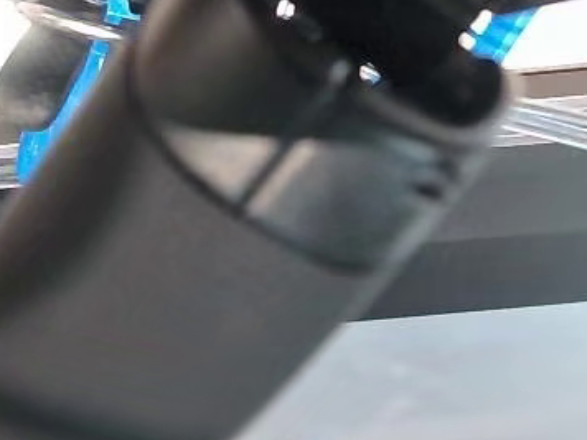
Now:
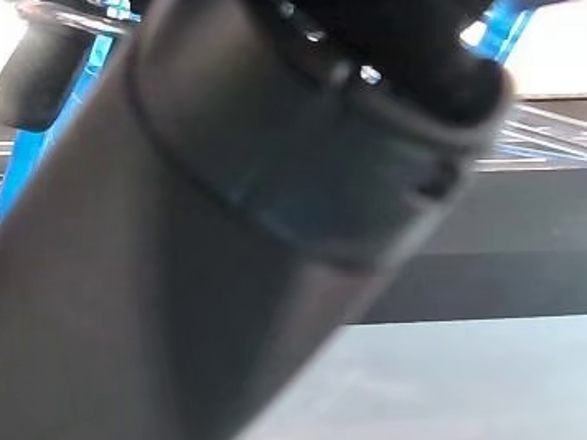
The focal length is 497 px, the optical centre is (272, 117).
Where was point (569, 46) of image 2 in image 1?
out of view
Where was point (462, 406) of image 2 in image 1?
[521, 397]
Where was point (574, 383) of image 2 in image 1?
out of view
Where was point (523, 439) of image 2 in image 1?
out of view
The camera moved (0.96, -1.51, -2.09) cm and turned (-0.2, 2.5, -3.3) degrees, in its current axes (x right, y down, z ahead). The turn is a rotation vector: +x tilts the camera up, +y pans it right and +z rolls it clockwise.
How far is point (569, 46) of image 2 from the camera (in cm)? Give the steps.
Match in image 1: out of view, so can't triangulate
Depth by eye ≈ 58.0 cm
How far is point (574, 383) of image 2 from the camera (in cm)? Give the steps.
Match in image 1: out of view, so can't triangulate
Depth by eye ≈ 62.5 cm
